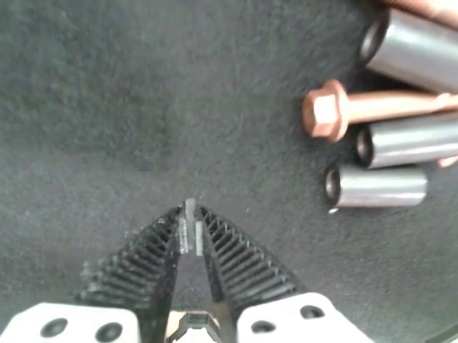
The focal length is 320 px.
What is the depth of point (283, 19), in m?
0.103
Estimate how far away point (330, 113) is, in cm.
10.4
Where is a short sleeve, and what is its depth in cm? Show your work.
Pixel: (376, 186)
Edge pixels: (376, 170), (376, 206)
Size in pixels = 206 − 170 = 36 px
Real size ≈ 1.4 cm
Distance = focal length × real size ÷ size in pixels = 320 × 1.4 ÷ 36 = 12.4 cm
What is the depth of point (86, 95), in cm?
11.4
